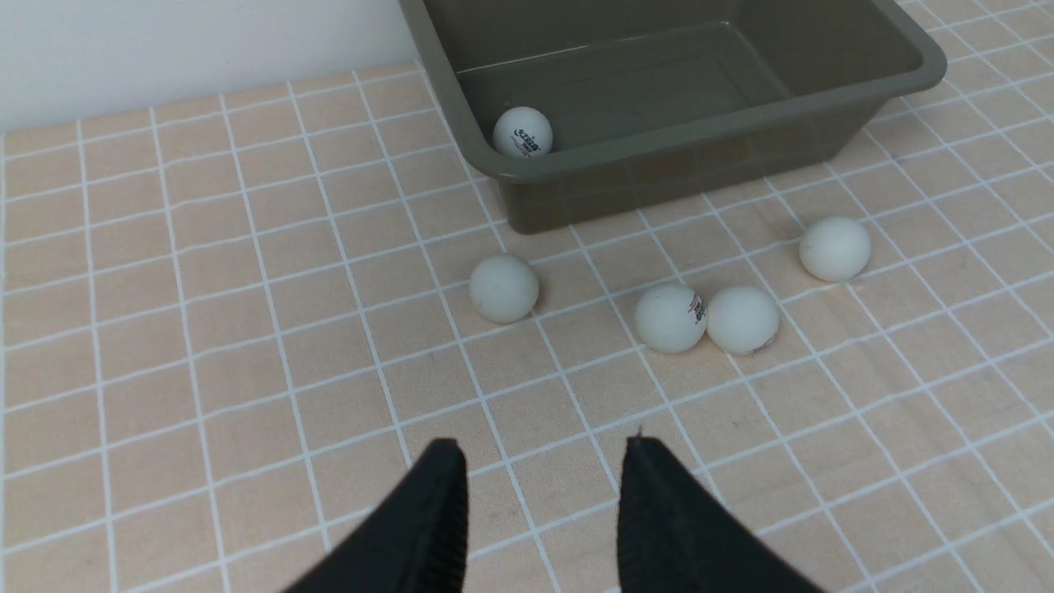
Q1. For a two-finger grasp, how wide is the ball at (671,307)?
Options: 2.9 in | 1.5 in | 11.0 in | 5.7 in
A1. 1.5 in

